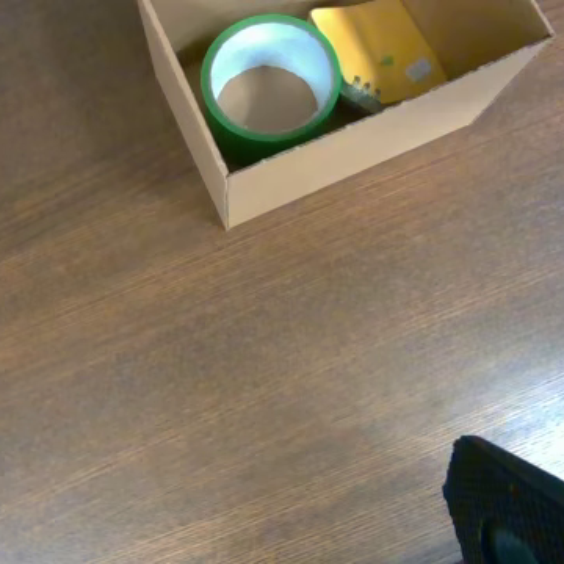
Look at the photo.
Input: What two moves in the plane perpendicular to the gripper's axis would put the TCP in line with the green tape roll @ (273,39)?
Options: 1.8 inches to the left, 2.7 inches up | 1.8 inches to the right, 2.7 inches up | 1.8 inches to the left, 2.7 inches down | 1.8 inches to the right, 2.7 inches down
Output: 1.8 inches to the right, 2.7 inches up
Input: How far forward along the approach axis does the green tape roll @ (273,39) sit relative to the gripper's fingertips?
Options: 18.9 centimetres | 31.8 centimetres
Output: 31.8 centimetres
